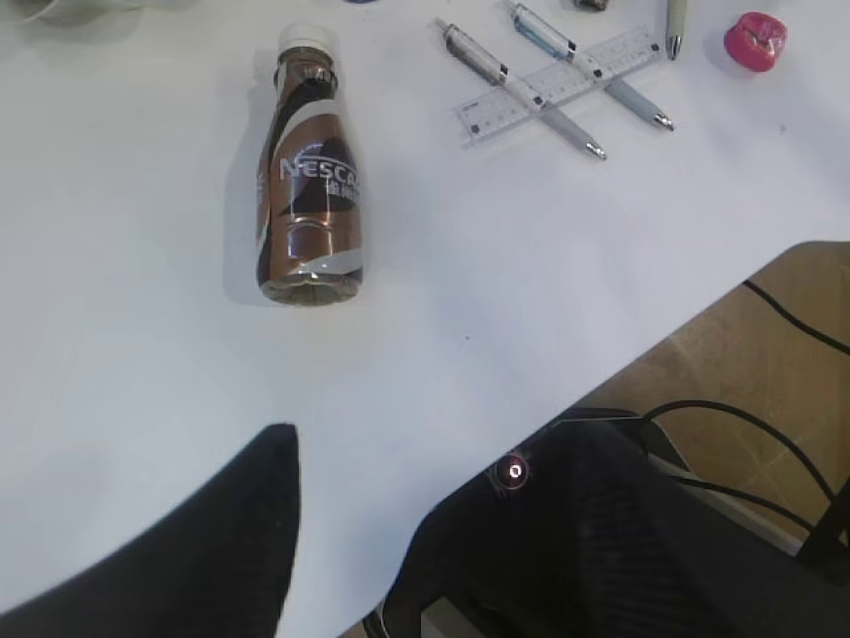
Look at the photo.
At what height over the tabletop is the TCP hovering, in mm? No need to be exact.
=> 264
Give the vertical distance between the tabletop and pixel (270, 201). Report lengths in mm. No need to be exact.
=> 48
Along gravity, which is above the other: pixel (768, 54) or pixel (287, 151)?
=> pixel (287, 151)
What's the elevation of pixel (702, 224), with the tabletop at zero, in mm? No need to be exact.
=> 0
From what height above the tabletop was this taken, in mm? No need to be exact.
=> 386
